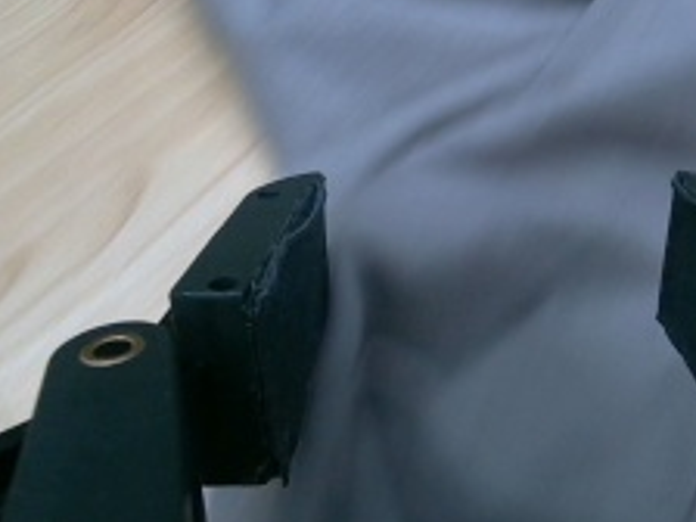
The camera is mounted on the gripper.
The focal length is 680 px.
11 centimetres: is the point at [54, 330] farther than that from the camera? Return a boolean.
True
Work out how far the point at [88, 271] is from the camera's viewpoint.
Around 17.5 centimetres
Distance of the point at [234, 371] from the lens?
Around 8.0 centimetres
